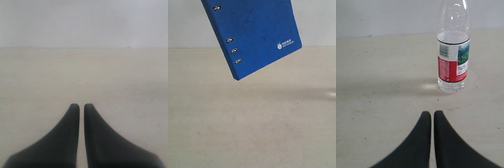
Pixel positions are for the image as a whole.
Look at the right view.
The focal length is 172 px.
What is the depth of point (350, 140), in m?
0.308
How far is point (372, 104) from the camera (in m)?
0.376
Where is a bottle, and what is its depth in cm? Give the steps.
Pixel: (454, 59)
Opposite edges: (439, 46), (469, 46)
Size in pixels = 469 - 439 = 30 px
Physical size: about 5.7 cm
Distance from the camera = focal length * physical size / size in pixels = 172 * 5.7 / 30 = 32.7 cm
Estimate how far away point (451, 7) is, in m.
0.299
